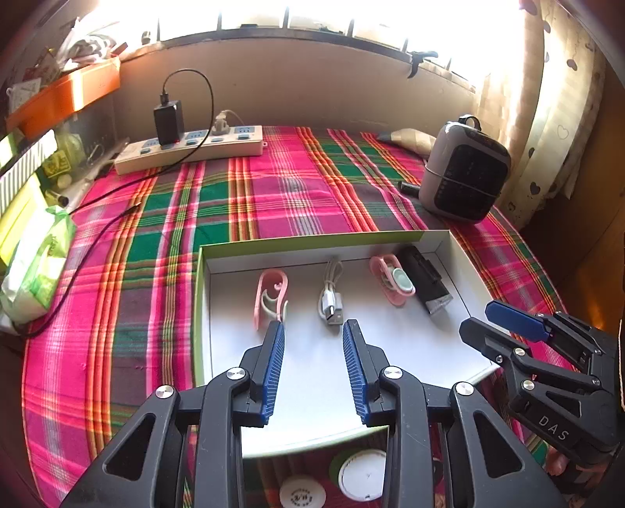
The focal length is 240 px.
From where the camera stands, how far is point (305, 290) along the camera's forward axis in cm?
19.7

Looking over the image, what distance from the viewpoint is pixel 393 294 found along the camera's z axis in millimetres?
202

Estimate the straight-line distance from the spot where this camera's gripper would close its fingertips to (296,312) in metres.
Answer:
0.055

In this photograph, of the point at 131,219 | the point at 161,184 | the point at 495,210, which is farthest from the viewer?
the point at 495,210

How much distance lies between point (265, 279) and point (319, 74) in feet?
1.570

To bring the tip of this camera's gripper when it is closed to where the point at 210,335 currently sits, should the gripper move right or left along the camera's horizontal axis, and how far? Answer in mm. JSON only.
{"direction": "left", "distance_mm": 75}

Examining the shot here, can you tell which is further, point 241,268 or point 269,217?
point 269,217

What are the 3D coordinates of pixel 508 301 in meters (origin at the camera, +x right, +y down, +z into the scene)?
(0.242, 0.044, 0.223)

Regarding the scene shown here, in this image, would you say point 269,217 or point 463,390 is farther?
point 269,217

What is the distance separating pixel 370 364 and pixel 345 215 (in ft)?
0.681

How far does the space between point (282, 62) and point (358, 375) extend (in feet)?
1.808

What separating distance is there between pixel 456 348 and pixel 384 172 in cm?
28.7

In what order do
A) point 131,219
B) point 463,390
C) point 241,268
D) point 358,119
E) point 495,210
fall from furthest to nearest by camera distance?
1. point 358,119
2. point 495,210
3. point 131,219
4. point 241,268
5. point 463,390

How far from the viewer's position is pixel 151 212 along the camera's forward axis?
23.4cm

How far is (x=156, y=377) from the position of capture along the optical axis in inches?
5.29

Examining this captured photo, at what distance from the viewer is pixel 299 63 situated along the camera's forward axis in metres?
0.375

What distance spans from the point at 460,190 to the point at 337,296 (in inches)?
8.61

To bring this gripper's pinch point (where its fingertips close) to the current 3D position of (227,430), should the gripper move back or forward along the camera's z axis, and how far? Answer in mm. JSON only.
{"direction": "back", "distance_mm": 79}

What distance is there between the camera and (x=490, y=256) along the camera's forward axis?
269 millimetres

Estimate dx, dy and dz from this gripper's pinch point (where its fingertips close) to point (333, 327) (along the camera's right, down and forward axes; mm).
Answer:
(16, 12, 49)

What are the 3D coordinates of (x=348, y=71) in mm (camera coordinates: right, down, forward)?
(79, -428, 398)

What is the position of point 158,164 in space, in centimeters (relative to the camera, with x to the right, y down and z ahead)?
(-23.8, -15.7, 29.2)

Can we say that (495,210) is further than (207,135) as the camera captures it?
Yes

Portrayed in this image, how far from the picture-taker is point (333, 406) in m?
0.143

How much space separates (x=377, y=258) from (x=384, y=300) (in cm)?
3.7

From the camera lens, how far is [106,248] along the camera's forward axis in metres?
0.191

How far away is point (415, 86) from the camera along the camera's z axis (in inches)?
16.84
